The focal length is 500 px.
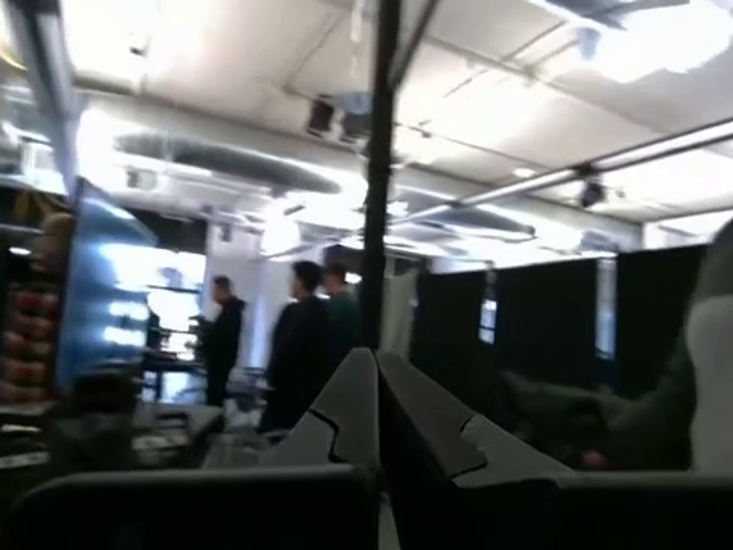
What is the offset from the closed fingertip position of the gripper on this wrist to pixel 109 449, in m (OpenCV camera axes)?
(-0.237, 0.140, 0.321)

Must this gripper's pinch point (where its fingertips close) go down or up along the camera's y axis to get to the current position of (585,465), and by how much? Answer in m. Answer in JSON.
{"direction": "down", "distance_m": 0.233}

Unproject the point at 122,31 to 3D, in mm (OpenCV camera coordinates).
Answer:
(-1402, -1403, 2735)

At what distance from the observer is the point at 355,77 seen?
3.18 m

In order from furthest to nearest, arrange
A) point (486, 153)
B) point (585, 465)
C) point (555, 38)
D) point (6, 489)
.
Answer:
1. point (486, 153)
2. point (555, 38)
3. point (585, 465)
4. point (6, 489)

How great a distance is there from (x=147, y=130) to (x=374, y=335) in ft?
10.53

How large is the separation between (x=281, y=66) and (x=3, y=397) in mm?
2620

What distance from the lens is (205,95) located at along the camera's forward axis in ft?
10.93

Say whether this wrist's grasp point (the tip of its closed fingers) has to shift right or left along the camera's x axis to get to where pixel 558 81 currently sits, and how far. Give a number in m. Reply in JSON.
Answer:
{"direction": "right", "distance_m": 1.237}

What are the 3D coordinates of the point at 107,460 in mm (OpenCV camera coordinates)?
(-234, 168, 426)

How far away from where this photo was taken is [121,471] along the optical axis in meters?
0.43

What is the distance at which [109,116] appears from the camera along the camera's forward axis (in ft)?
10.54

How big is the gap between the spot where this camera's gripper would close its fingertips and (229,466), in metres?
1.12

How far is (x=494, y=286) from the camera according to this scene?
3180 mm

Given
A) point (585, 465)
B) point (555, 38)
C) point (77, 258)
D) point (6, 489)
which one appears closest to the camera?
point (6, 489)

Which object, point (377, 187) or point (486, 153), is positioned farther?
point (486, 153)

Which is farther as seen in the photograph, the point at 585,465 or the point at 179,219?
the point at 179,219

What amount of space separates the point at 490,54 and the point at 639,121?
4.522 ft

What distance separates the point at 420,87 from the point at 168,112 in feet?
5.80

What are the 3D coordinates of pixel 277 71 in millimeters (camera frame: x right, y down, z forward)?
(-570, -1293, 3102)

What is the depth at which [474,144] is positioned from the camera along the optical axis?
4041mm

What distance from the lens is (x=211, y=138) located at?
350.9 cm

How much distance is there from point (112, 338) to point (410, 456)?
129.1 centimetres

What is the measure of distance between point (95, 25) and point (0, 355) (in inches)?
95.92

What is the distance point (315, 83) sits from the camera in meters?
3.23

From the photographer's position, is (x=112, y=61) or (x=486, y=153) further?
(x=486, y=153)

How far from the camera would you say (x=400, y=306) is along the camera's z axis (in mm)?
3929
